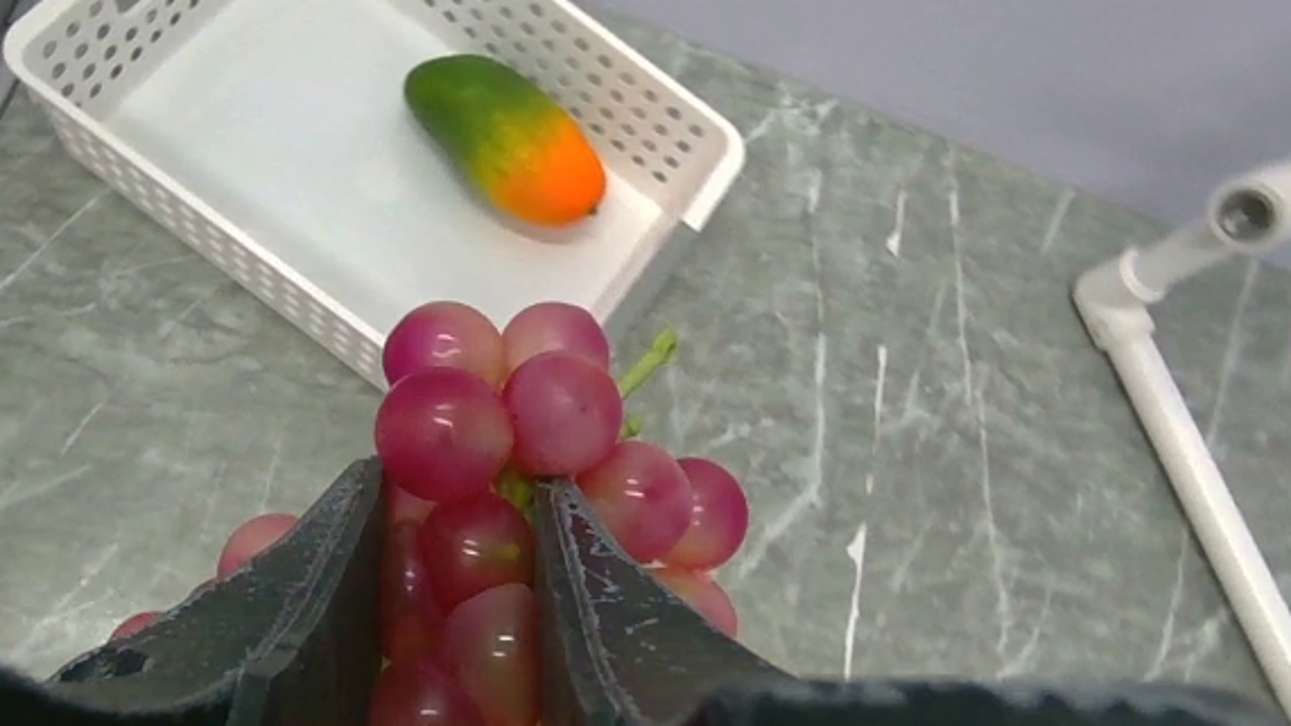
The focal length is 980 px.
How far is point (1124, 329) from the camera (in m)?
0.591
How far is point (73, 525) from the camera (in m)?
0.446
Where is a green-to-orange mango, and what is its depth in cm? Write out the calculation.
Position in the image: (507, 134)
Endpoints: (438, 59), (583, 217)
Size in the image = sqrt((583 - 438)^2 + (217 - 59)^2) = 214 px
Physical size: about 11.3 cm
Depth = focal length * physical size / size in the image = 980 * 11.3 / 214 = 51.7 cm
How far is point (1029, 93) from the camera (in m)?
0.592
